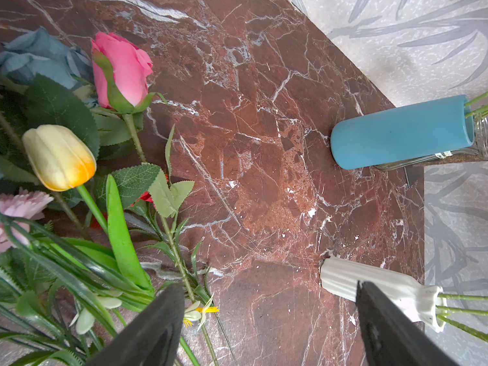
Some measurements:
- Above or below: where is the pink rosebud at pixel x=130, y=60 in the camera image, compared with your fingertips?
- In the camera image, the pink rosebud at pixel x=130, y=60 is above the fingertips.
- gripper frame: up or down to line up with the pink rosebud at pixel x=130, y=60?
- You'd move up.
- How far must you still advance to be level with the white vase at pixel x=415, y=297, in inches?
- Looks like 5.1in.
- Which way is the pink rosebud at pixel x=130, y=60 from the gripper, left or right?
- Left for the pink rosebud at pixel x=130, y=60.
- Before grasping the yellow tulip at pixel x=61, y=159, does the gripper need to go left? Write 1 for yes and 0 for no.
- 1
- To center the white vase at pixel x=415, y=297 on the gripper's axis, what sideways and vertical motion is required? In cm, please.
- You'd move 19.9cm to the right and 19.2cm down.
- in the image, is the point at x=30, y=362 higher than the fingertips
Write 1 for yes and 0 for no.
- 0.
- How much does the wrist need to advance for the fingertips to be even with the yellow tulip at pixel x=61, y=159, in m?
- 0.075m more.
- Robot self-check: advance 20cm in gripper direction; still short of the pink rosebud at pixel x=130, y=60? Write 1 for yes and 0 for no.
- 0
